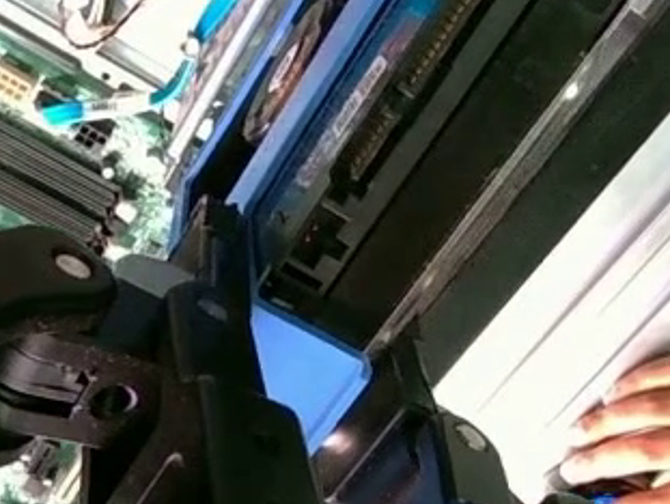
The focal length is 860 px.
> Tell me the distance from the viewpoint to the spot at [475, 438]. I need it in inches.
4.9 in
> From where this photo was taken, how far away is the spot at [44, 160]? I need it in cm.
37.9 cm
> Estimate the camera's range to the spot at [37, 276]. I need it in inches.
3.9 in
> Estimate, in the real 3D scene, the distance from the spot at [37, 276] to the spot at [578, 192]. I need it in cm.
18.2 cm
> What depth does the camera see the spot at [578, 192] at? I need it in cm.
24.8 cm
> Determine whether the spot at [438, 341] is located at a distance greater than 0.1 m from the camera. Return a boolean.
True
